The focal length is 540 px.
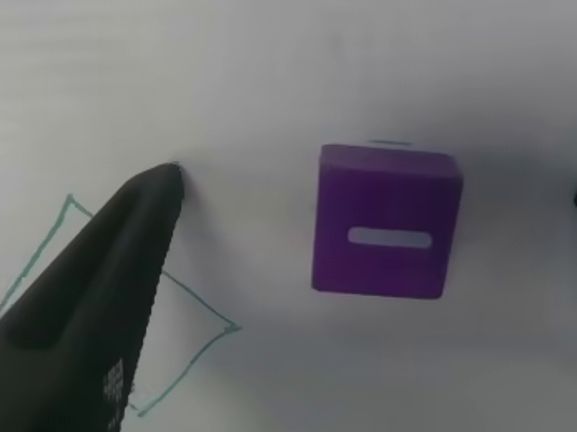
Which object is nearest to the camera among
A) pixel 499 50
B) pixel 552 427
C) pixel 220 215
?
pixel 499 50

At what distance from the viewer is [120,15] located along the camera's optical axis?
11.3cm

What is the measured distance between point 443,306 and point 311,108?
61mm

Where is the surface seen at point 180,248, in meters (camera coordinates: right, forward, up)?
(-0.026, 0.135, -0.008)

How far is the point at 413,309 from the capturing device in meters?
0.138

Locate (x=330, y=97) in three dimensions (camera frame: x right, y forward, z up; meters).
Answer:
(0.009, 0.116, 0.026)

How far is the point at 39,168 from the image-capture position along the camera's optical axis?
0.129 m

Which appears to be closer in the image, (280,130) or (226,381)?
(280,130)

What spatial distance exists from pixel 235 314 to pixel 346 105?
0.203 feet

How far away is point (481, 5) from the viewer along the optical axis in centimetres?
10.6

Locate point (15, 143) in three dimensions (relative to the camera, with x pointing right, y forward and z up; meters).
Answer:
(-0.061, 0.127, 0.016)

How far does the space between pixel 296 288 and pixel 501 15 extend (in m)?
0.079

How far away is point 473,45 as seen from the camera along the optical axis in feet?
0.358

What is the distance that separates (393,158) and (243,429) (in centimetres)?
9.4

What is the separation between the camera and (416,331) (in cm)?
14.0

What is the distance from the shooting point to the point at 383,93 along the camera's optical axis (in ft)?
0.377

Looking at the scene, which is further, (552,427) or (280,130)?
(552,427)

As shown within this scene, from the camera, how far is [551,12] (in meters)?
0.105

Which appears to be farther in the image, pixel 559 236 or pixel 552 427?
pixel 552 427

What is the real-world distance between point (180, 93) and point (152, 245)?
3.3 cm

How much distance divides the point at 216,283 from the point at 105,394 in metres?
0.052

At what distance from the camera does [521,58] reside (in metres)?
0.109

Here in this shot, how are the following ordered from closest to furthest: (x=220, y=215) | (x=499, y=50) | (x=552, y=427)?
(x=499, y=50) → (x=220, y=215) → (x=552, y=427)
